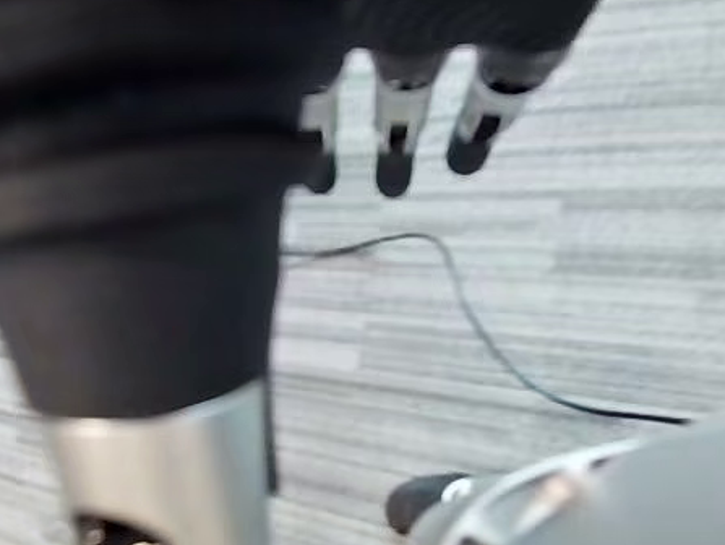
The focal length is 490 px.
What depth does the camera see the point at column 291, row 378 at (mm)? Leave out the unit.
626

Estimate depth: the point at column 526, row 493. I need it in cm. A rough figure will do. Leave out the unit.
13

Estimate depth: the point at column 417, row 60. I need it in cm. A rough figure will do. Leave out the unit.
10

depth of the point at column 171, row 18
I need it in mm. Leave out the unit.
47

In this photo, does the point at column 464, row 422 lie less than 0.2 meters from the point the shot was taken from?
No

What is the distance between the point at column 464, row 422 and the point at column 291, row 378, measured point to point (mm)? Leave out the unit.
224

